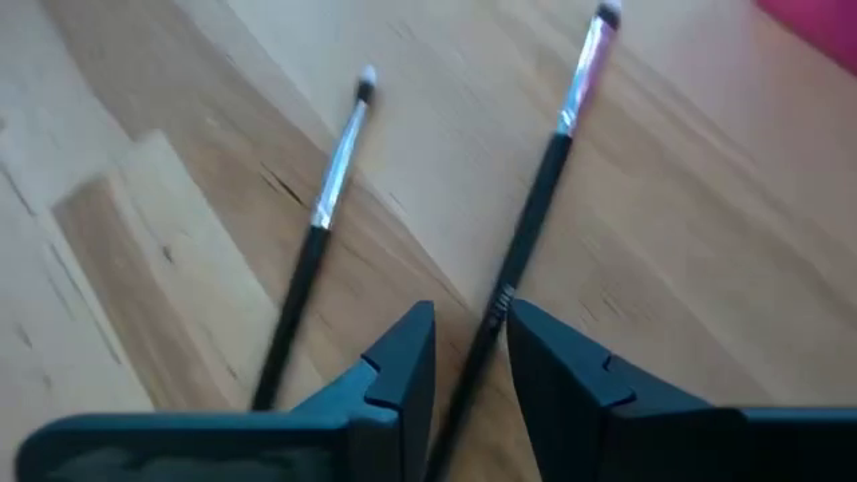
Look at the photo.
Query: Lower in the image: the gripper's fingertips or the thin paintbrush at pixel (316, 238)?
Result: In the image, the gripper's fingertips appear lower than the thin paintbrush at pixel (316, 238).
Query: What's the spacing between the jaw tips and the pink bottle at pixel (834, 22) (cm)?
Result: My estimate: 12.5 centimeters.
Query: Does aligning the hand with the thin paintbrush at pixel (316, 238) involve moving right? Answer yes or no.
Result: no
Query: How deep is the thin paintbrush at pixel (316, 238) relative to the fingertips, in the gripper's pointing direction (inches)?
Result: 0.8 inches or so.
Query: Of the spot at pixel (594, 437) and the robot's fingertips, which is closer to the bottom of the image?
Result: The spot at pixel (594, 437) is closer to the bottom edge than the robot's fingertips.
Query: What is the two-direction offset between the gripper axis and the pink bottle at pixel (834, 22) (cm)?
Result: It's 9.8 centimeters to the right and 7.0 centimeters up in the gripper's frame.
